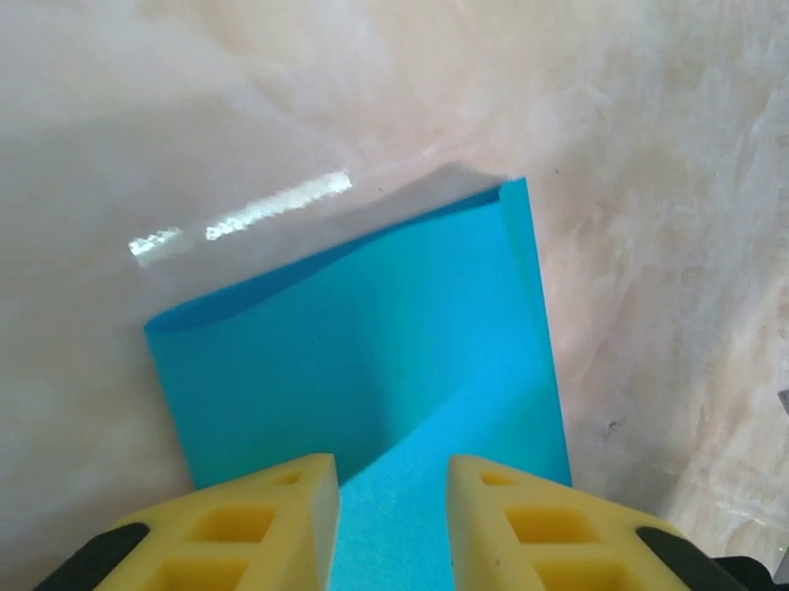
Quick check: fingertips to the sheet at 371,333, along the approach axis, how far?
1.5 cm.

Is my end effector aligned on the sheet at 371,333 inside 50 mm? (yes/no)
Yes.

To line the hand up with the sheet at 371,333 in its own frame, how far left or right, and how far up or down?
Left by 0.4 cm and up by 2.4 cm.

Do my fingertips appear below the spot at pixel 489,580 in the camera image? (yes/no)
No.

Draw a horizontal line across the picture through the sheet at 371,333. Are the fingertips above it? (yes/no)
No.

